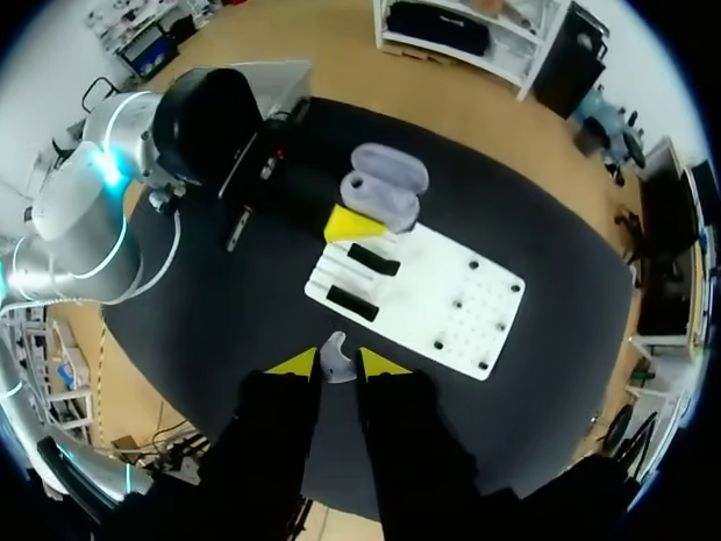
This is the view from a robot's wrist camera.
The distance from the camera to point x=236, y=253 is 35.3 centimeters.
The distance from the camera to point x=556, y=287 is 32.3 centimeters.
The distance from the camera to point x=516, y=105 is 120.0 centimeters.
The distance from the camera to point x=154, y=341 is 33.6 centimeters.
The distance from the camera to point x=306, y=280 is 34.3 centimeters.
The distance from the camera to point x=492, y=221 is 34.4 centimeters.
